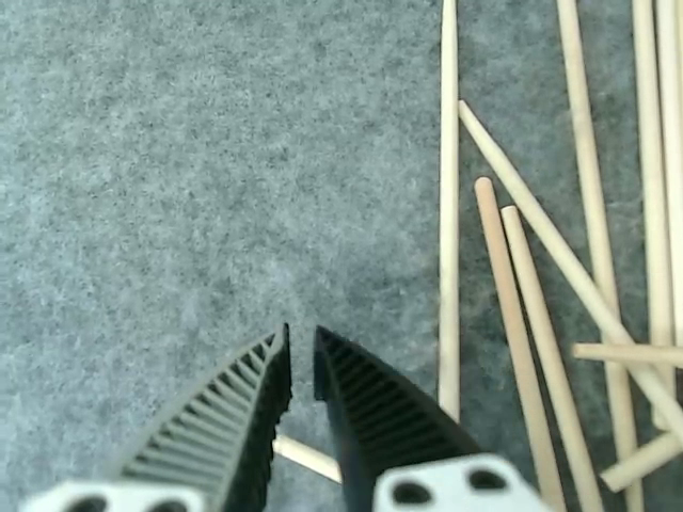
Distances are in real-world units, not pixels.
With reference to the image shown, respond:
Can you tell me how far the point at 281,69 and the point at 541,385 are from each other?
0.138 meters

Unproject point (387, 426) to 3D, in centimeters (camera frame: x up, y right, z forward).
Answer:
(-3.2, 1.1, 9.2)

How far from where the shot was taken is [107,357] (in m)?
0.171

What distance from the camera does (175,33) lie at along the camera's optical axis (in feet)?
0.595

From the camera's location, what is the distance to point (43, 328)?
0.174m

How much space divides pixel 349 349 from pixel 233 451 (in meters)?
0.045

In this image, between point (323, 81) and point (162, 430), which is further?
point (323, 81)

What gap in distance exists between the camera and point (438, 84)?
0.549 feet

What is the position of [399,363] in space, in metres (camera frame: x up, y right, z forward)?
(-0.036, 0.022, 0.160)

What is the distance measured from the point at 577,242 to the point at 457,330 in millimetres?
49

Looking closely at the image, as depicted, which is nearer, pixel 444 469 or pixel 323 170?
pixel 444 469

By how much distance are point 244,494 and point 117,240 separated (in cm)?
12.0

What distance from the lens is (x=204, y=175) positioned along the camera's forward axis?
17.4cm

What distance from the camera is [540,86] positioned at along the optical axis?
0.531 feet

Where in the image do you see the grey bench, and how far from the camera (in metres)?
(160,160), 0.177 metres

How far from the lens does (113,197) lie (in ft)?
0.581

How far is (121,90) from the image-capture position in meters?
0.182
